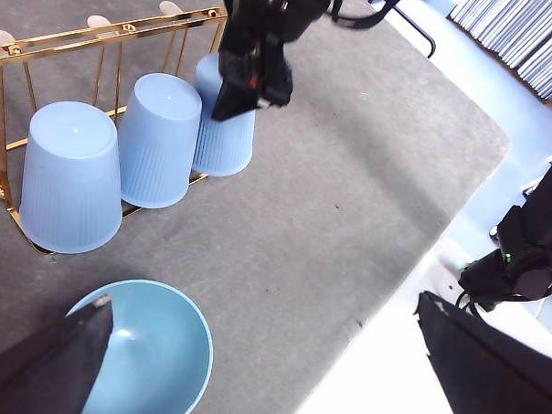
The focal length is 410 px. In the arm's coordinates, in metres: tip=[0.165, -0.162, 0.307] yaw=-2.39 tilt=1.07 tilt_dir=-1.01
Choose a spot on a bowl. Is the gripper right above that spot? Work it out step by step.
Bowl: at (164, 347)
Going straight down, the gripper lands: below the image
Offset right in the image ≈ -0.005 m
Offset up in the image ≈ 0.081 m
Image right, in the arm's axes = (cos(yaw), sin(yaw)) = (cos(-2.39), sin(-2.39)) = (-0.731, -0.683)
Image up, in the arm's axes = (-sin(yaw), cos(yaw)) = (0.683, -0.731)
Move = offset right × image right + offset up × image up = -0.005 × (-0.731, -0.683) + 0.081 × (0.683, -0.731) = (0.059, -0.056) m
Goal = tip + move = (0.165, -0.162) + (0.059, -0.056) = (0.224, -0.218) m
Distance to move = √(0.059² + (-0.056)²) = 0.081 m
Lined up (within 0.02 m)? 0.081 ≥ 0.02, so no
